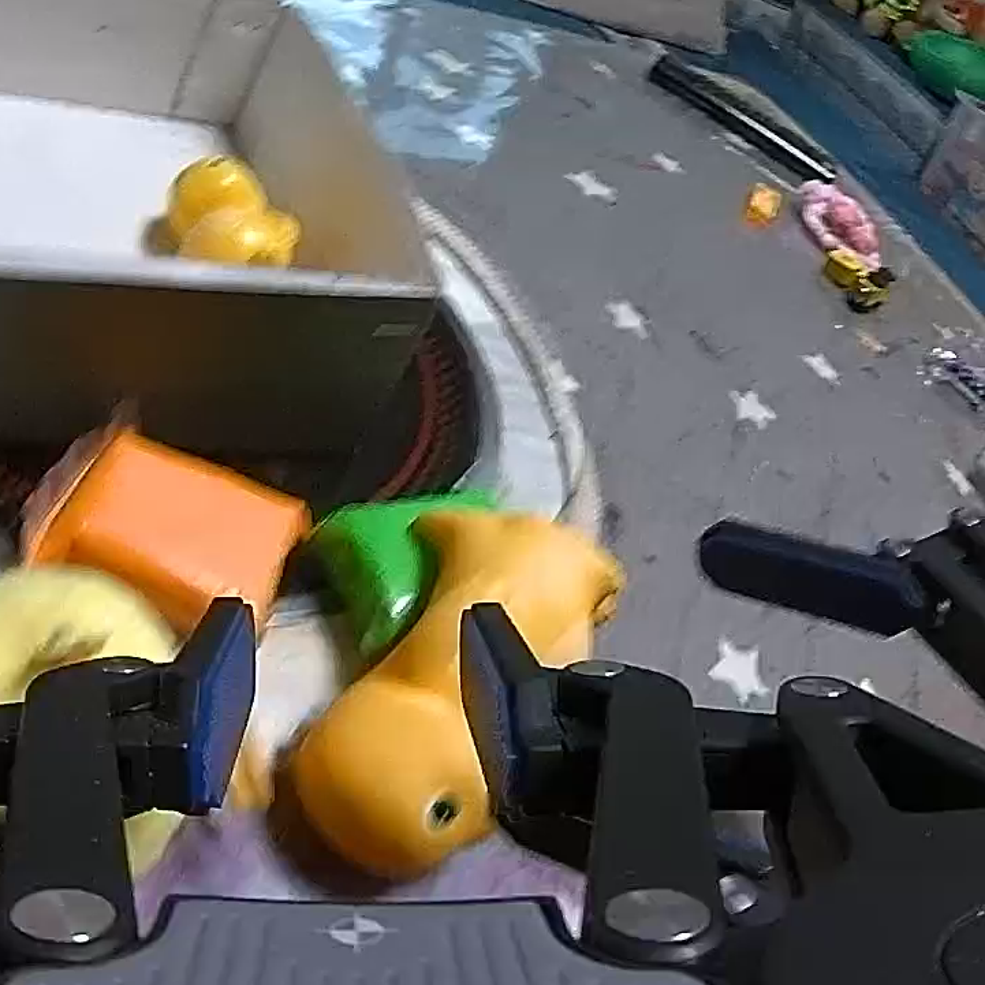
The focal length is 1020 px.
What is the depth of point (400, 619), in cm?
26.5
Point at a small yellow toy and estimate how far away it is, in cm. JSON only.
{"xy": [388, 778], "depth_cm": 20.5}
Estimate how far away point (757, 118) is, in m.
0.735
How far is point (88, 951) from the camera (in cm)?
5.6
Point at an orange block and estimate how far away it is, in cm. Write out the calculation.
Location: (160, 518)
Edges: (69, 492), (278, 583)
Apparent size = sqrt((278 - 69)^2 + (583 - 492)^2) = 228 px
Physical size ≈ 6.0 cm
Depth = focal length * physical size / apparent size = 1020 * 6.0 / 228 = 26.8 cm
